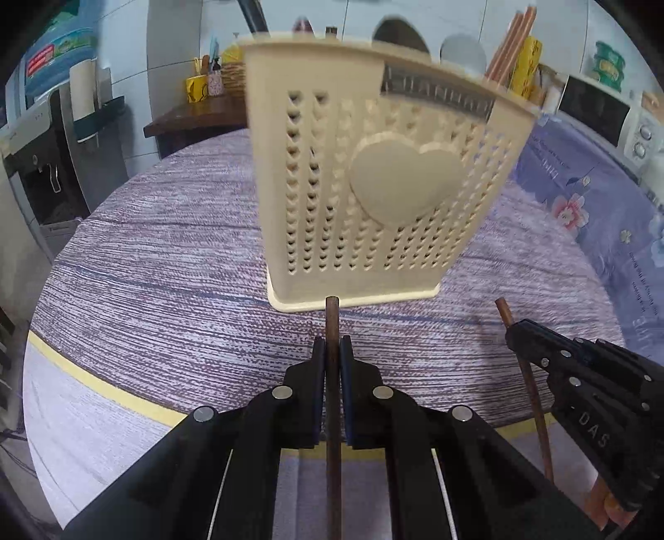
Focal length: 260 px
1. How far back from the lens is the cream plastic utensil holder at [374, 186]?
Looks like 0.103 metres.
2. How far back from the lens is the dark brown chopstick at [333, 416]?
Looks like 0.105 metres.
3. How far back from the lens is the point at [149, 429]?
Looks like 0.102 metres.
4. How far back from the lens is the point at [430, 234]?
Looks like 0.137 metres.
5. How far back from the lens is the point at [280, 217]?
Looks like 0.110 metres.
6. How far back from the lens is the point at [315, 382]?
Looks like 0.083 metres.
